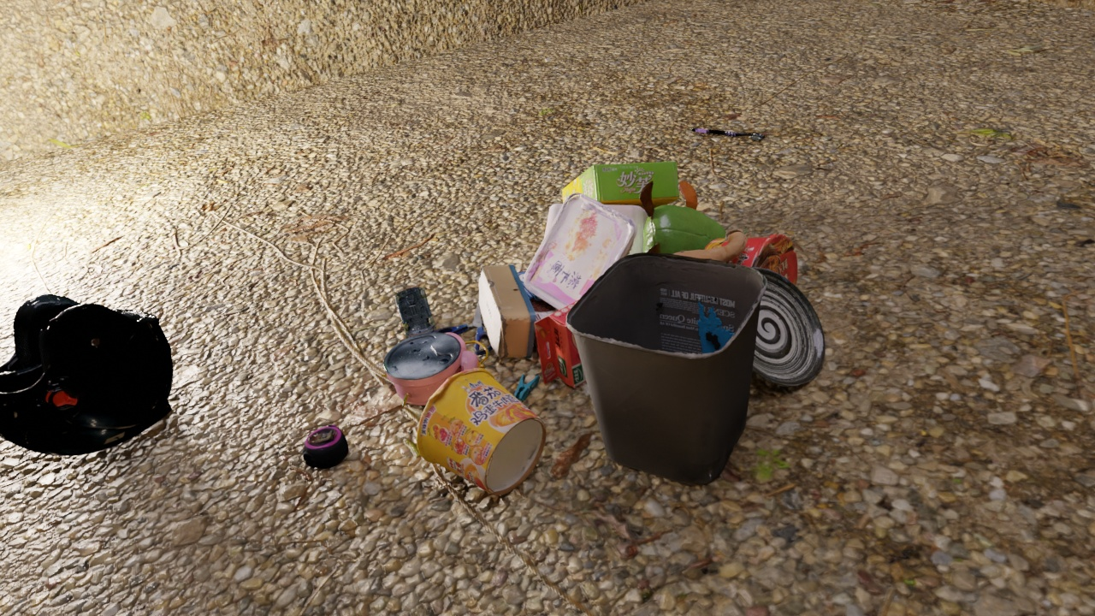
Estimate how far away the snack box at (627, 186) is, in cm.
144.3
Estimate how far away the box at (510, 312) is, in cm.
123.5
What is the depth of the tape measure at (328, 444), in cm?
106.7
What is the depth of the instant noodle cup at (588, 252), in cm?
121.3
